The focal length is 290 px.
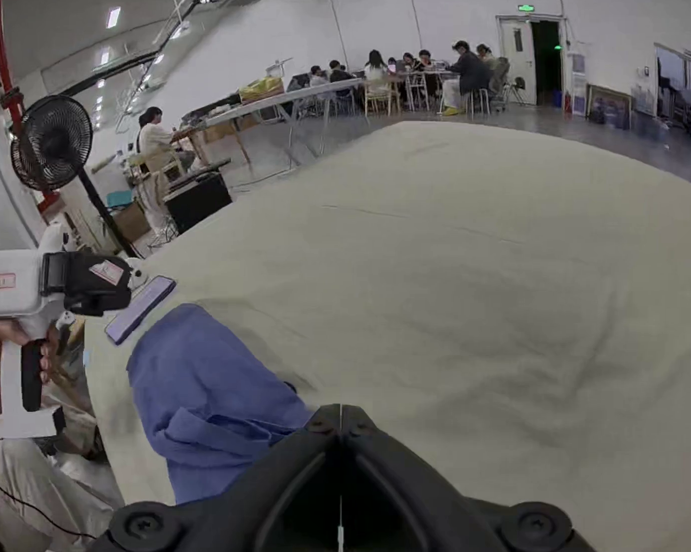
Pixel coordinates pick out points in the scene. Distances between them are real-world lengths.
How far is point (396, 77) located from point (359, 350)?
223.80 inches

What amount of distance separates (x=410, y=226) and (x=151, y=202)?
3836 millimetres

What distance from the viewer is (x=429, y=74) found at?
414.3cm

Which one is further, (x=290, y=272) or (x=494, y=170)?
(x=494, y=170)

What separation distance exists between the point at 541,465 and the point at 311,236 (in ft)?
1.54

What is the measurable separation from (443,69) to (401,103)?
137.8 cm

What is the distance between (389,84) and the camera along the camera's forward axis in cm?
437.7

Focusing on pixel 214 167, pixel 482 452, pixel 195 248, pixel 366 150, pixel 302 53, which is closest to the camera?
pixel 482 452

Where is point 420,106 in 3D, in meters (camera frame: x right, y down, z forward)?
(1.456, -3.276, 4.801)

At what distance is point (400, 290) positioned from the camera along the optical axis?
13.95 inches

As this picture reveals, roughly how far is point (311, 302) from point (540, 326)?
0.28 metres

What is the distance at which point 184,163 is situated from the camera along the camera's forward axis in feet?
9.75

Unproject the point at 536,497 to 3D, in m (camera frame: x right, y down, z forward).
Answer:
(0.150, 0.168, 0.142)

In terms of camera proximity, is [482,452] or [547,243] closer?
[482,452]

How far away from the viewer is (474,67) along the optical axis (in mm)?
3354

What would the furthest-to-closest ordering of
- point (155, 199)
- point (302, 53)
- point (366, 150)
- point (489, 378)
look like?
point (302, 53), point (155, 199), point (366, 150), point (489, 378)

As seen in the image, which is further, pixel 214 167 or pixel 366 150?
pixel 214 167

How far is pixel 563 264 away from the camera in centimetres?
32.6

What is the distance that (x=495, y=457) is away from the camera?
18.0 cm

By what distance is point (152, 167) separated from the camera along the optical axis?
2.87 metres

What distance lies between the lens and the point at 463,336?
0.918 ft

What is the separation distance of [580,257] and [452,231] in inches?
8.17

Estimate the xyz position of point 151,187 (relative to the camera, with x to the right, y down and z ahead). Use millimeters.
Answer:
(-2496, -1189, 3043)
